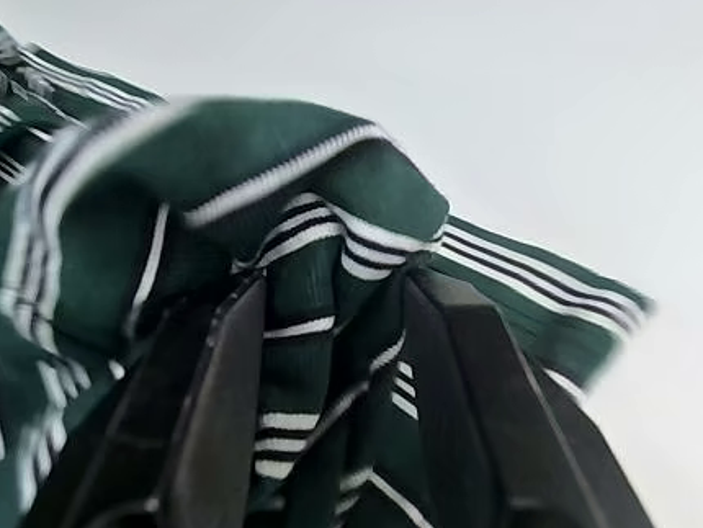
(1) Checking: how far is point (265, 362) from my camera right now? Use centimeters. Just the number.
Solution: 9.3
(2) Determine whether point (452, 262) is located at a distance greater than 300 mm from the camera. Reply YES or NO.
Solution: NO.
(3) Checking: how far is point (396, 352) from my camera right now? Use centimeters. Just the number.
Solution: 10.0
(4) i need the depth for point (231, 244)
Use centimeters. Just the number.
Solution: 9.0
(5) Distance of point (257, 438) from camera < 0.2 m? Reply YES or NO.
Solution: YES.
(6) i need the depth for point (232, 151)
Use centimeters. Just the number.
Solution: 8.6
